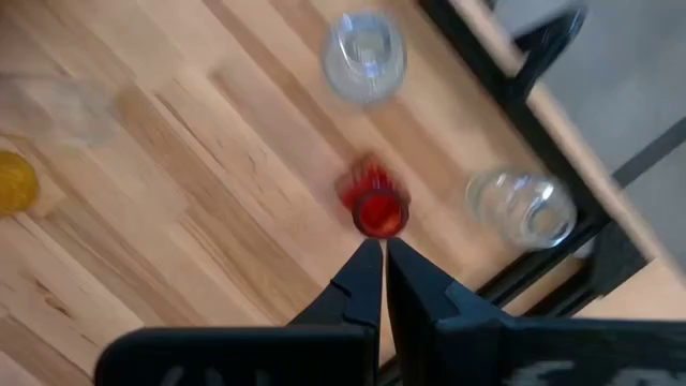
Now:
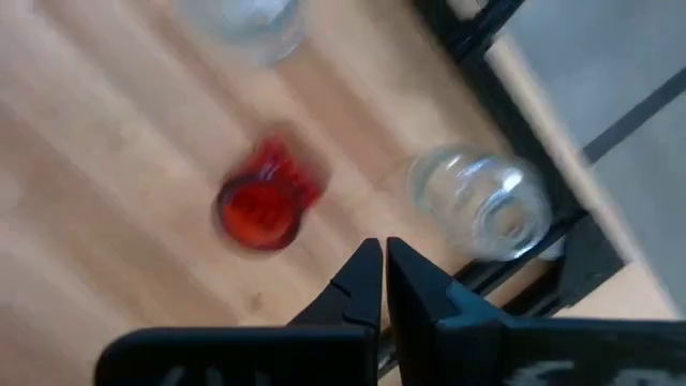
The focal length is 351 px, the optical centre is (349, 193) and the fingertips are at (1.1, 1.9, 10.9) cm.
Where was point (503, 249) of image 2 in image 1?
[543, 240]
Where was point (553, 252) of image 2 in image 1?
[585, 250]
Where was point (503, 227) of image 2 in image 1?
[542, 225]
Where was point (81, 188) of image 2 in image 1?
[227, 201]
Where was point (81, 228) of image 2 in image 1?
[227, 232]
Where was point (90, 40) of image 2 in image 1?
[240, 97]
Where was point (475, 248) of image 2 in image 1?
[522, 241]
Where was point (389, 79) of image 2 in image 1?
[451, 120]
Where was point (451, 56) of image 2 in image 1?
[499, 103]
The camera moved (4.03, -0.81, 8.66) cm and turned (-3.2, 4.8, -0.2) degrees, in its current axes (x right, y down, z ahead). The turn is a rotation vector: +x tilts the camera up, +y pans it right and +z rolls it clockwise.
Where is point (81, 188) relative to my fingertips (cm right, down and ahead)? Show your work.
Match in image 1: (227, 201)
Lens distortion: small
With the camera's turn undone = (227, 201) rotated by (3.2, -4.8, 0.2) degrees = (193, 181)
Shift in x = 193 - 81 = 112 px
Pixels from centre = 193 - 349 = -156 px
Depth = (focal length * move right - pixels from centre * move ahead) / shift = (351 * 4.03 - (-156) * 8.66) / 112 = (1414.53 - (-1350.96)) / 112 = 2765.49 / 112 = 24.7 cm
Right of the camera: about -19.1 cm
Down from the camera: about -0.4 cm
Offset = (right, down, depth) - fingertips = (-19.1, -0.4, 24.7) - (1.1, 1.9, 10.9) = (-20.2, -2.3, 13.8) cm
Is that point where the fingertips would close? no
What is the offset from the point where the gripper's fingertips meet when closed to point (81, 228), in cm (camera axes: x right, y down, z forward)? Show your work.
Match in image 1: (227, 232)
Lens distortion: small
With the camera's turn undone = (227, 232) rotated by (3.2, -4.8, 0.2) degrees = (194, 213)
Shift in x = 194 - 81 = 113 px
Pixels from centre = 194 - 349 = -155 px
Depth = (focal length * move right - pixels from centre * move ahead) / shift = (351 * 4.03 - (-155) * 8.66) / 113 = (1414.53 - (-1342.3)) / 113 = 2756.83 / 113 = 24.4 cm
Right of the camera: about -18.9 cm
Down from the camera: about 2.5 cm
Offset = (right, down, depth) - fingertips = (-18.9, 2.5, 24.4) - (1.1, 1.9, 10.9) = (-20.0, 0.6, 13.5) cm
Is that point where the fingertips would close? no
